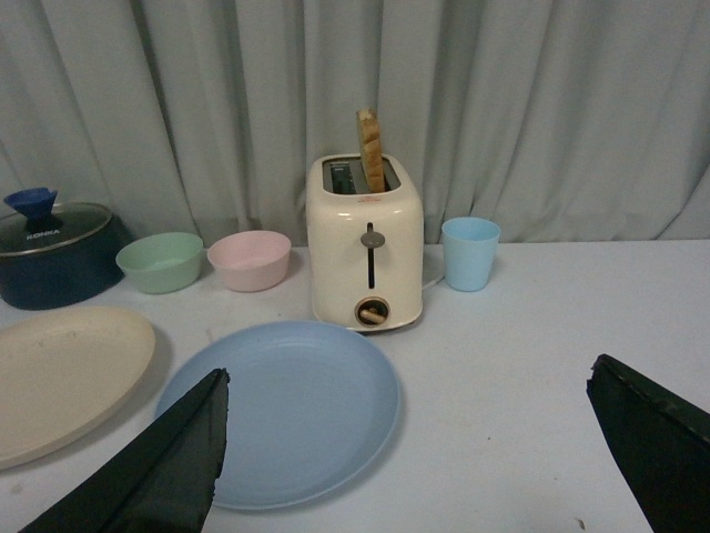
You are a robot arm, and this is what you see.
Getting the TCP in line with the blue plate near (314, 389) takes 5 centimetres left and 26 centimetres down.
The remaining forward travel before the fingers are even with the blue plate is 25 centimetres.
